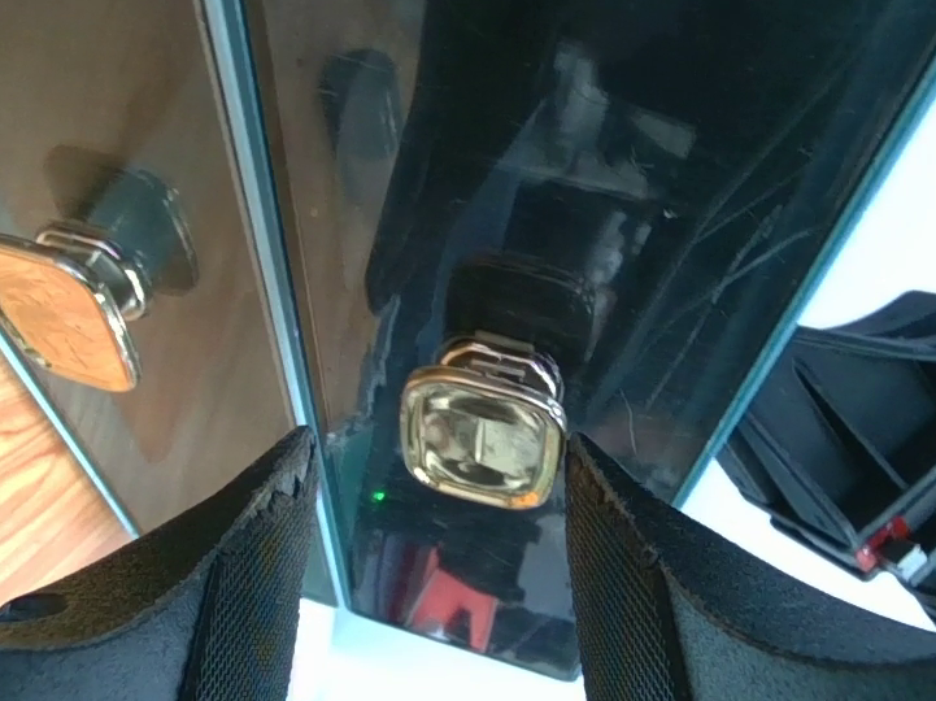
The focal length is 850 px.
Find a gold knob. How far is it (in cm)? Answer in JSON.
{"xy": [73, 279], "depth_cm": 13.4}
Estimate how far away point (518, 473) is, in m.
0.136
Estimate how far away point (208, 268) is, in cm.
13.9
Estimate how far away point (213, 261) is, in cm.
13.7
